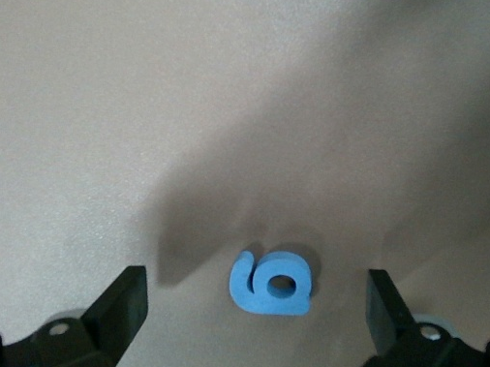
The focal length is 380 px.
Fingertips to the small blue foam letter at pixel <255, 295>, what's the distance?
The small blue foam letter at pixel <255, 295> is 1.4 cm away.
